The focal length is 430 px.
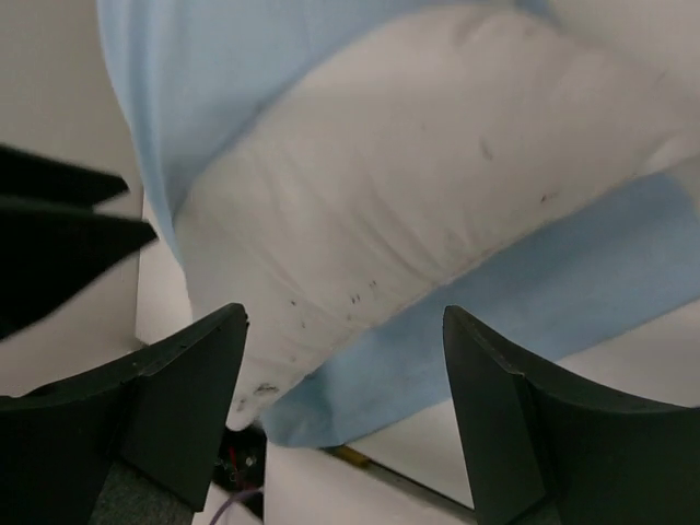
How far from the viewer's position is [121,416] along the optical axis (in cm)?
7.3

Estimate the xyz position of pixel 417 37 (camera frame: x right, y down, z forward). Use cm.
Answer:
(2.9, -11.2, 21.6)

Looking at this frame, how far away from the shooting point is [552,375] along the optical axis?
85mm

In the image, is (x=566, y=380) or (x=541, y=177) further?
(x=541, y=177)

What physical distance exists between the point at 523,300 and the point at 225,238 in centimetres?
22.3

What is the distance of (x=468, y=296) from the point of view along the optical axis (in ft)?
1.173

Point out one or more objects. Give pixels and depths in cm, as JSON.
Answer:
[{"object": "pillow", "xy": [438, 164], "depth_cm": 21.6}, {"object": "pillowcase", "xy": [525, 295], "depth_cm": 32.9}]

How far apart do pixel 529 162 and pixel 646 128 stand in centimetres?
5.1

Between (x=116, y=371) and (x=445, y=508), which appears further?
(x=445, y=508)

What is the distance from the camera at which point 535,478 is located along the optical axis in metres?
0.072

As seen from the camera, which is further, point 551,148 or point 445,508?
point 445,508

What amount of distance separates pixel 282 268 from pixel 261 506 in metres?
0.417

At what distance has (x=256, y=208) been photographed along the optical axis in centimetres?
24.7

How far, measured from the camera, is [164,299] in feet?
2.245

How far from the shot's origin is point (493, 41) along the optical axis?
0.206m

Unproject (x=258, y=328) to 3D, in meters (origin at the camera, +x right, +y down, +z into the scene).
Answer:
(-0.065, 0.044, 0.274)

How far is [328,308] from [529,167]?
0.139m

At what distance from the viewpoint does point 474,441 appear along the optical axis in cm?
11.1
